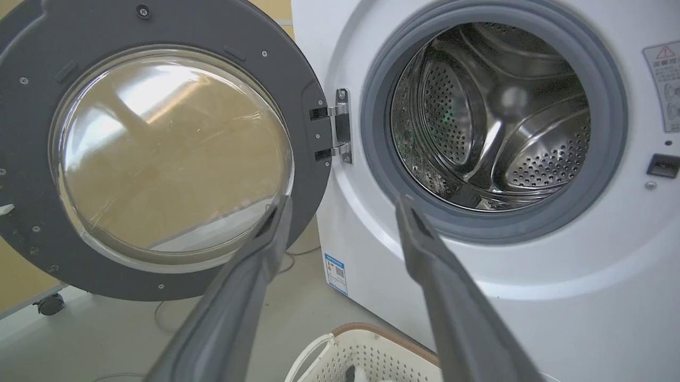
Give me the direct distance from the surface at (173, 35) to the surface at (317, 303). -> 26.2 in
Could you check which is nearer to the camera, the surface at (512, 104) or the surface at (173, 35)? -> The surface at (173, 35)
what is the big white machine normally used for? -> it's normally used for washing clothes.
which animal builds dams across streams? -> a beaver
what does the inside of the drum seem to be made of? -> it seems to be made of shiny metal, probably stainless steel.
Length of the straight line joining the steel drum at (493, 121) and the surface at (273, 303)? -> 29.9 in
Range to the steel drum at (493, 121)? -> 25.5 in
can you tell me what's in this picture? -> a front-loading washing machine with its round door wide open, a light-coloured basket on the floor below it, and two gray gripper fingers reaching in from the bottom edge.
